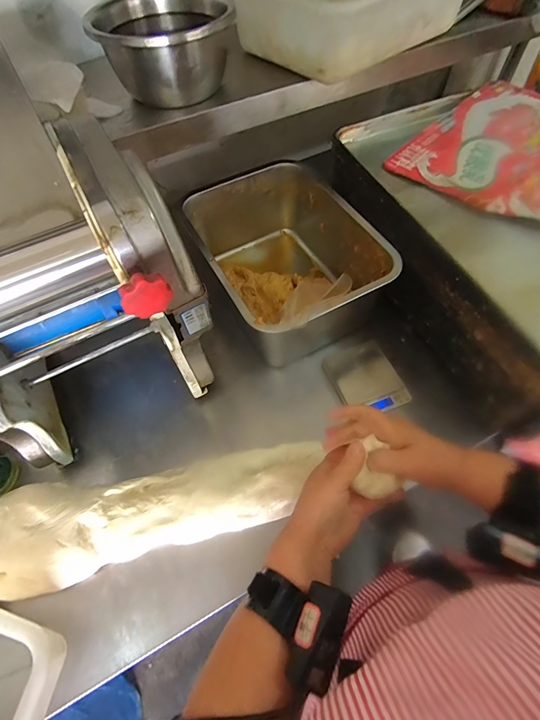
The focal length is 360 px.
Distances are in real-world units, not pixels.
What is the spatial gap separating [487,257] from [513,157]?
205 mm

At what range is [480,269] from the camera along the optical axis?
563mm

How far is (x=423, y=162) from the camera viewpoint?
25.19 inches

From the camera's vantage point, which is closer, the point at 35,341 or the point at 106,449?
the point at 35,341

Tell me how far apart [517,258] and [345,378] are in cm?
30.9

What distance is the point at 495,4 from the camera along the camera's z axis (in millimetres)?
631

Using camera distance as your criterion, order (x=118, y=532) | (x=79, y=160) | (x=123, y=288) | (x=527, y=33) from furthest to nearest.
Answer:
(x=527, y=33) > (x=118, y=532) > (x=79, y=160) > (x=123, y=288)

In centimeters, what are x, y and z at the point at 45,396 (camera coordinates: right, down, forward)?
(-33.7, 5.4, 54.1)

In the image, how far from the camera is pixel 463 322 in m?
0.523

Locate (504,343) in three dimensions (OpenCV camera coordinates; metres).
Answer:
(0.303, -0.021, 0.466)

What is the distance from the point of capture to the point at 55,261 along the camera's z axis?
360 millimetres

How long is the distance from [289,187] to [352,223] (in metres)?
0.186

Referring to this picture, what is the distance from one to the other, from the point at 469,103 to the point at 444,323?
0.470 meters

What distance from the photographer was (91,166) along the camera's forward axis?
1.110ft

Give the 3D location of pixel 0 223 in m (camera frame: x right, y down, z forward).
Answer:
(-0.277, -0.140, 0.371)

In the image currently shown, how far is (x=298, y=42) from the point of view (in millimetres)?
495

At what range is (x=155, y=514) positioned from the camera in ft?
1.580

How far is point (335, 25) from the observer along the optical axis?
453 mm

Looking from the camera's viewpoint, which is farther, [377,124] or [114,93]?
[377,124]

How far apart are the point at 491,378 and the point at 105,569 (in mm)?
598

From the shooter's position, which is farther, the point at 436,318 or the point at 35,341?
the point at 436,318

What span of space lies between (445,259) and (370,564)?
3.414ft

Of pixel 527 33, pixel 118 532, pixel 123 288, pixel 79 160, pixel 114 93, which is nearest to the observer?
pixel 123 288
